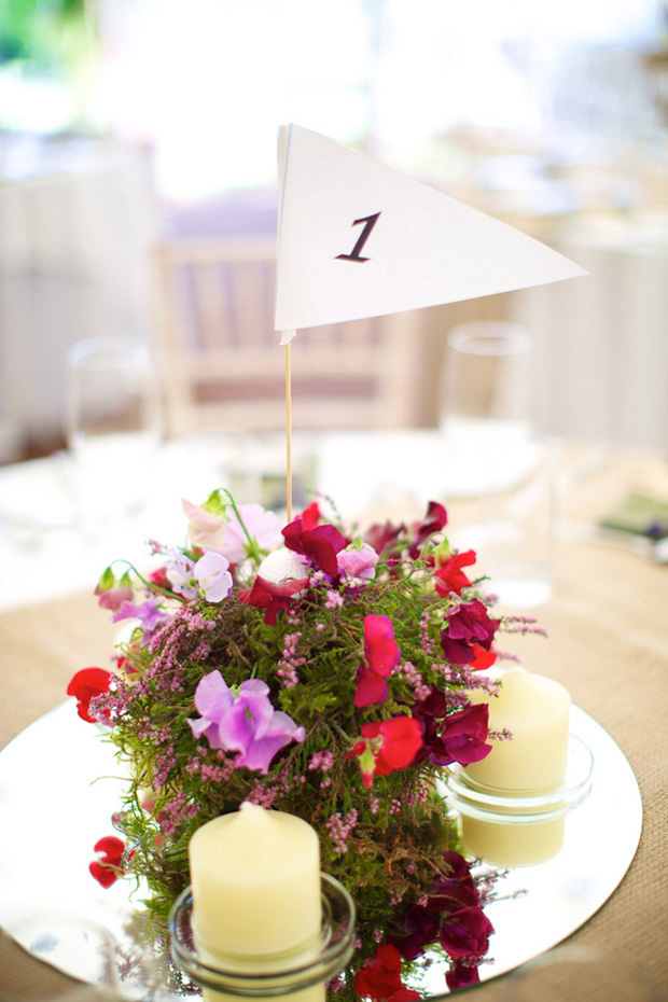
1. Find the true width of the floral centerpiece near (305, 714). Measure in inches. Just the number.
8.1
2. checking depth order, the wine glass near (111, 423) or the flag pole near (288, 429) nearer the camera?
flag pole
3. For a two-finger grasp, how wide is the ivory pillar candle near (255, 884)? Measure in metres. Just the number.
0.051
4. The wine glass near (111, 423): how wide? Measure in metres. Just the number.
0.066
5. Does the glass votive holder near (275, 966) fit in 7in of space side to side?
Yep.
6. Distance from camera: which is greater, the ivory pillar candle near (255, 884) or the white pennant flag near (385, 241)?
white pennant flag
